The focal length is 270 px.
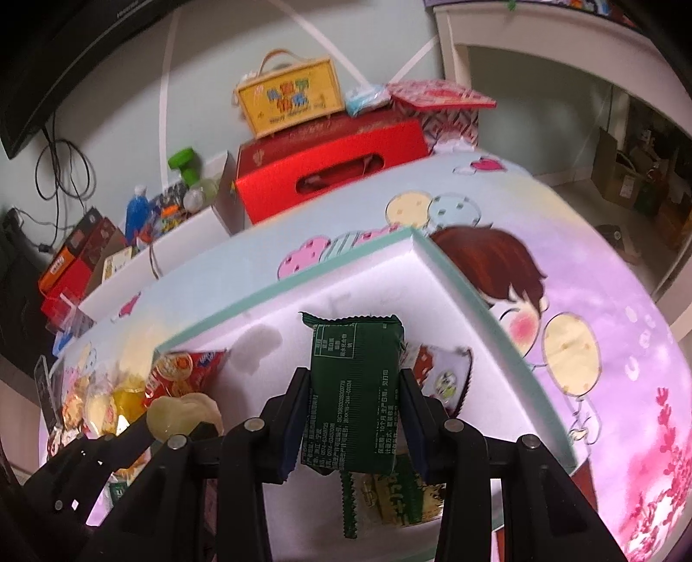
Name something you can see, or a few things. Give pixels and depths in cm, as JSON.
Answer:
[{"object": "dark green crinkled foil packet", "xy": [355, 389], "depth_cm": 10.8}]

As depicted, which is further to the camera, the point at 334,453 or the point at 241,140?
the point at 241,140

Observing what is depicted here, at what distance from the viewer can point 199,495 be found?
55 mm

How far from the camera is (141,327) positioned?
11.37 inches

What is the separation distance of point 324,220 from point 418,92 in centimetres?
37.6

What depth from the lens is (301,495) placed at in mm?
147

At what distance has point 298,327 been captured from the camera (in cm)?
22.7

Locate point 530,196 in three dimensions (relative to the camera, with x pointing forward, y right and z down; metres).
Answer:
(0.246, 0.215, -0.131)

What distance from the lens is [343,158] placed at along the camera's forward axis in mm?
383

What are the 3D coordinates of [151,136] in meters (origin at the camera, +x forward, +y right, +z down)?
(0.410, -0.484, -0.410)

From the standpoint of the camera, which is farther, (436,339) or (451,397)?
(436,339)

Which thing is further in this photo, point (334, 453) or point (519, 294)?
point (519, 294)

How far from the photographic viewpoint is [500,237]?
0.22 meters

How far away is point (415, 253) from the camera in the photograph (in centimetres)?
24.1

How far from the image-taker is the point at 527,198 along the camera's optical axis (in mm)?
244

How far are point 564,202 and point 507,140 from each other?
0.73 m

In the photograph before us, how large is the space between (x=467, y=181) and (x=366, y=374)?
0.928 feet
